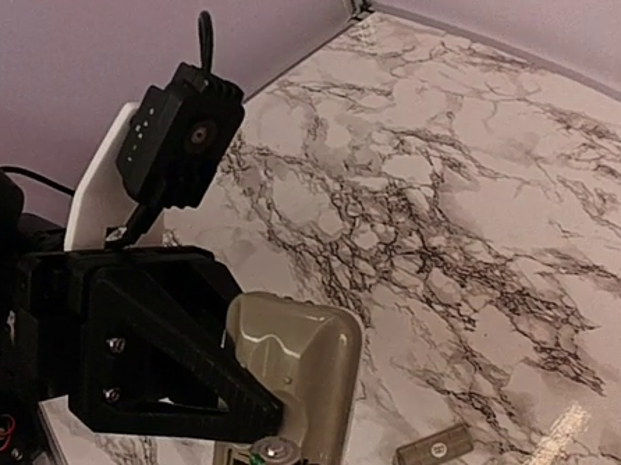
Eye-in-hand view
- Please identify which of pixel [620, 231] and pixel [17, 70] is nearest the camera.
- pixel [620, 231]
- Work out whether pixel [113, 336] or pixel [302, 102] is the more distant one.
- pixel [302, 102]
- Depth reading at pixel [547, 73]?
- around 53.3cm
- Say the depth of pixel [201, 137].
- around 17.5cm
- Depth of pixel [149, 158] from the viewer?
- around 16.5cm
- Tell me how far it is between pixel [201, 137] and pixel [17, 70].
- around 46.8cm
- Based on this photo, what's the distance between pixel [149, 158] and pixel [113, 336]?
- around 6.6cm
